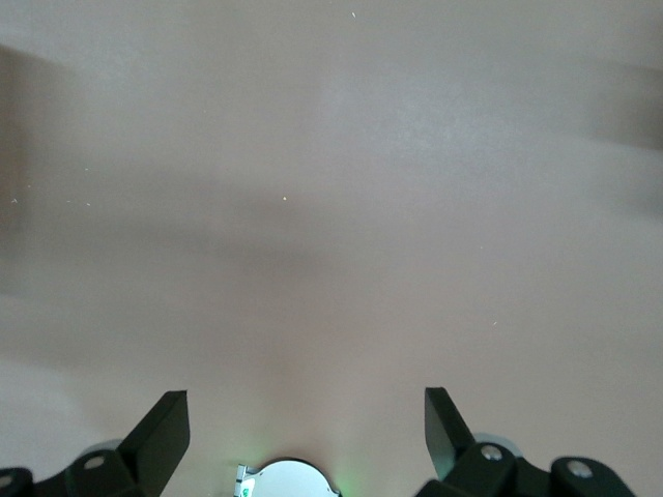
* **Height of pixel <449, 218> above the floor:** 0.0 centimetres.
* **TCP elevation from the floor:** 46.7 centimetres.
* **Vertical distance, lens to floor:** 61.2 centimetres.
